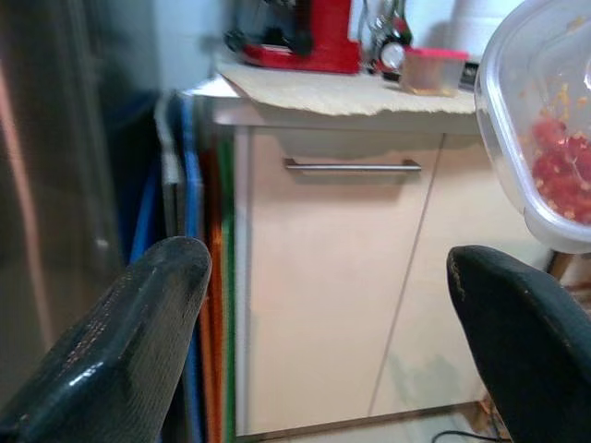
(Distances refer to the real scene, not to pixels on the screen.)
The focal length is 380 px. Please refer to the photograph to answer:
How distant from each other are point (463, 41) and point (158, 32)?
2.342 feet

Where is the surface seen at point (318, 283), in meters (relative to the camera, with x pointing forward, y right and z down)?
(0.641, 0.034, 0.103)

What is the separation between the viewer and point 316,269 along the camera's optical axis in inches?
24.60

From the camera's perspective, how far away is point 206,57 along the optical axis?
0.934 meters

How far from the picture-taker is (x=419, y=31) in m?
0.982

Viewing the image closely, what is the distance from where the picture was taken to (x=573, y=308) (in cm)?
6.6

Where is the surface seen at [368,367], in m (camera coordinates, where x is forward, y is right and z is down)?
(0.790, 0.148, 0.303)

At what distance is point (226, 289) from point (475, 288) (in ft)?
1.773

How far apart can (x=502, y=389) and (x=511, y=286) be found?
2.1 centimetres

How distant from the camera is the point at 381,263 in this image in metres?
0.649

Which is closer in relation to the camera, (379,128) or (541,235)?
(541,235)

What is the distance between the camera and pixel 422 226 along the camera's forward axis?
62.9cm

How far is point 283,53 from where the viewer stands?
31.55 inches

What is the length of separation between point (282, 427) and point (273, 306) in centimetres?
36.4

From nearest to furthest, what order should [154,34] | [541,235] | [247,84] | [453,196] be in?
[541,235]
[247,84]
[453,196]
[154,34]

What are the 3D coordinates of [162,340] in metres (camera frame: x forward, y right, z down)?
(0.071, -0.025, 0.022)

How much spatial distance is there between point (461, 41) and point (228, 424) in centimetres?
99.6

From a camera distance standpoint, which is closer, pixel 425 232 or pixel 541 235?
pixel 541 235

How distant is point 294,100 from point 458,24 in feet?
2.166

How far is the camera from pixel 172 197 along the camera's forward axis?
401 mm

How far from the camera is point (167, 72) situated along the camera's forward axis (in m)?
0.929

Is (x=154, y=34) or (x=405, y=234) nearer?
(x=405, y=234)

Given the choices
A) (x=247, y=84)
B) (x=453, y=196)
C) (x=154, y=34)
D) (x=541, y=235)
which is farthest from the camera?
(x=154, y=34)
